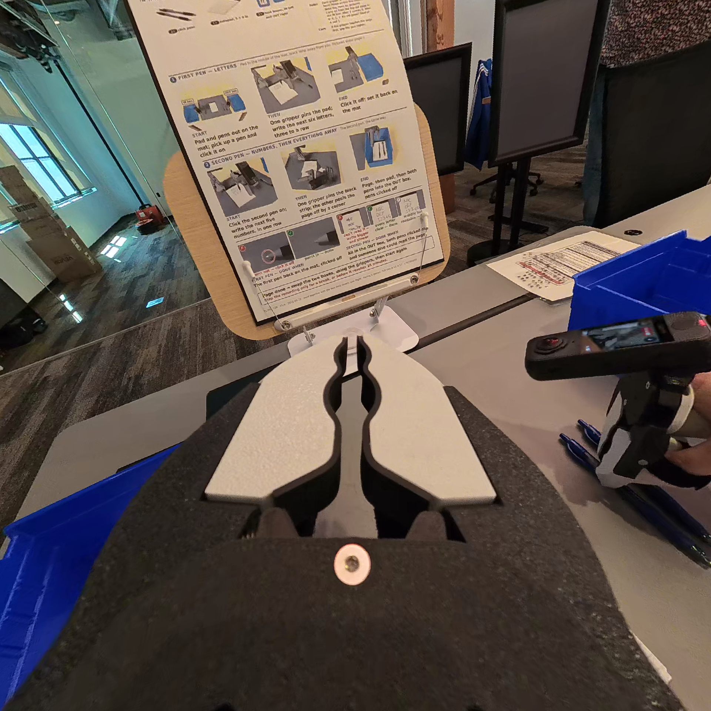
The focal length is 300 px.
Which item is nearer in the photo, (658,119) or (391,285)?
(391,285)

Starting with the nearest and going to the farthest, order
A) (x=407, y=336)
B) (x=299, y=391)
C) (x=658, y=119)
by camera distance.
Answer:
1. (x=299, y=391)
2. (x=407, y=336)
3. (x=658, y=119)

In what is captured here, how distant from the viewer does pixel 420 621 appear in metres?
0.043

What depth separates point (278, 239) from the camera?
38.3 cm

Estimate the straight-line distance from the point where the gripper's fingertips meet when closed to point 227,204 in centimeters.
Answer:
31.6

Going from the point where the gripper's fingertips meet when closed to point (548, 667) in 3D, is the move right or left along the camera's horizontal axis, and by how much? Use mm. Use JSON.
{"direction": "right", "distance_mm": 27}

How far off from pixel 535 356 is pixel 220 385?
19.79 inches

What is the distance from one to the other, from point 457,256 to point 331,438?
2.466 metres

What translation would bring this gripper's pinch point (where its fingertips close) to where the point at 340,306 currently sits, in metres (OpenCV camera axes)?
(-0.019, -0.059, 0.258)

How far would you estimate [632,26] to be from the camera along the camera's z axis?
1.230 m

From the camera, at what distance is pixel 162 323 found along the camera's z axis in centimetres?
248.4

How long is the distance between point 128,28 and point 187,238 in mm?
6910

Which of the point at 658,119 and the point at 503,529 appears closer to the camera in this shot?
the point at 503,529

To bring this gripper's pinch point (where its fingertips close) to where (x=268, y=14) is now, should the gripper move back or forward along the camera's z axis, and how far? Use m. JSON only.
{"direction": "forward", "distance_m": 0.202}

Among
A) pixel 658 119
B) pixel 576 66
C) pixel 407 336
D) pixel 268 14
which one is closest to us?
pixel 268 14

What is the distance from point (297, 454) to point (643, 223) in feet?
3.538

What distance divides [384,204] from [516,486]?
41.0cm

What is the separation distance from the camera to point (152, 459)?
319mm

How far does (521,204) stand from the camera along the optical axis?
904mm

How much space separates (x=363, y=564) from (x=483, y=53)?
232.63 inches

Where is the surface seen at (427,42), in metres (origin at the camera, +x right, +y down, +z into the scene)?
(0.545, -2.385, 2.269)

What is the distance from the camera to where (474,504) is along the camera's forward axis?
0.207ft

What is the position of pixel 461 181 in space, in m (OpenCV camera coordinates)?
(1.347, -2.211, 3.786)

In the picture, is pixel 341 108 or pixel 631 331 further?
pixel 341 108

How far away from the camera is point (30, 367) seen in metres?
2.401

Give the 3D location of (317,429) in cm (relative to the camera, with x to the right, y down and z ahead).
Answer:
(-1.0, 2.0, 7.9)

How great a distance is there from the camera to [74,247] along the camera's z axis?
13.098ft
